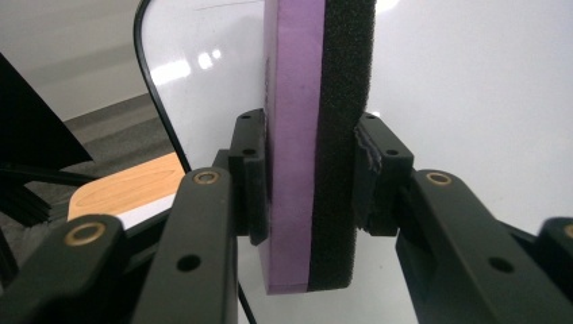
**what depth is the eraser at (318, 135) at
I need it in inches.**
3.7 in

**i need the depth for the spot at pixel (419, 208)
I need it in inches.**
2.7 in

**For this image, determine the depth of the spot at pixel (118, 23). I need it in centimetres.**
116.4 cm

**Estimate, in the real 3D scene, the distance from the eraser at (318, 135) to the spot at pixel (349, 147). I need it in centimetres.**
1.1 cm

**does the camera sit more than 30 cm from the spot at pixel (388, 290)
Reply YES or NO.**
NO

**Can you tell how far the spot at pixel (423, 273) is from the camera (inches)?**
2.7 in

